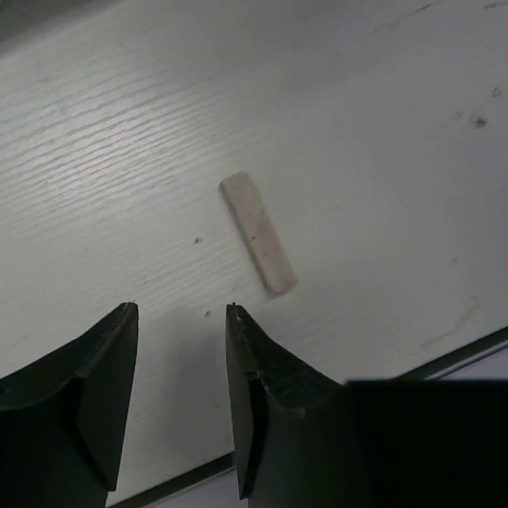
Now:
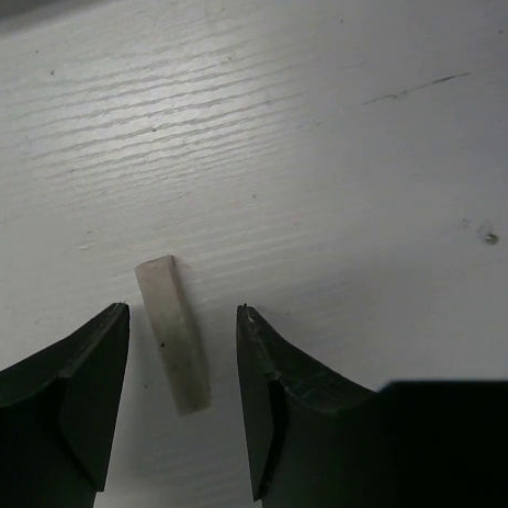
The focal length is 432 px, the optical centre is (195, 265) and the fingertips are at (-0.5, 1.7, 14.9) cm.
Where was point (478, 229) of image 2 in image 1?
[470, 117]
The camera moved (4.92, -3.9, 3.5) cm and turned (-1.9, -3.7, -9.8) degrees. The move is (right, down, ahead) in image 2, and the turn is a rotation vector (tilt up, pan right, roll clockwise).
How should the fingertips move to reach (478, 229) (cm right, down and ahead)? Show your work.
Same point in image 1: (470, 117)
Lens distortion: small
Without the rotation = (470, 117) rotated by (1.9, 3.7, 9.8) degrees = (538, 148)
Disparity in y = 148 - 229 = -81 px
Pixels from centre = 148 - 265 = -117 px
Depth = (focal length * move down - pixels from centre * move ahead) / disparity = (432 * (-3.9) - (-117) * 3.5) / (-81) = (-1684.8 - (-409.5)) / (-81) = -1275.3 / (-81) = 15.7 cm
Right of the camera = (x - centre x) * depth / focal length = (478 - 195) * 15.7 / 432 = 10.3 cm
Down from the camera = (y - centre y) * depth / focal length = (229 - 265) * 15.7 / 432 = -1.3 cm
Offset = (right, down, depth) - fingertips = (10.3, -1.3, 15.7) - (-0.5, 1.7, 14.9) = (10.8, -3.0, 0.8) cm
Would closing now pinch that exact spot? no
